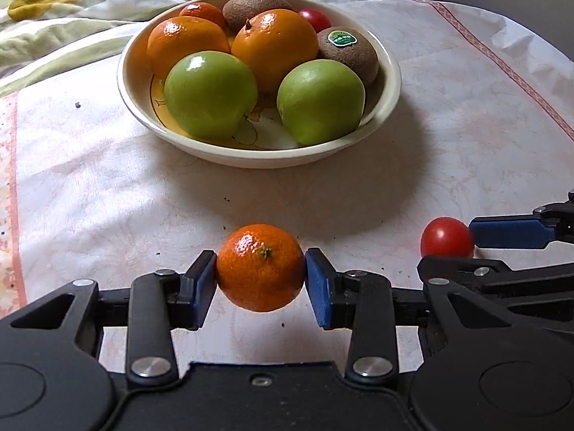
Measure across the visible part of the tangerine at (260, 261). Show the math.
True size ≈ 3.4 cm
Endpoints: (260, 224), (260, 311)
Apparent size = 311 - 224 = 87 px
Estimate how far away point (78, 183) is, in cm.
22.2
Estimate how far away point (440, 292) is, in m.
0.090
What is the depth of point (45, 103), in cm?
26.7
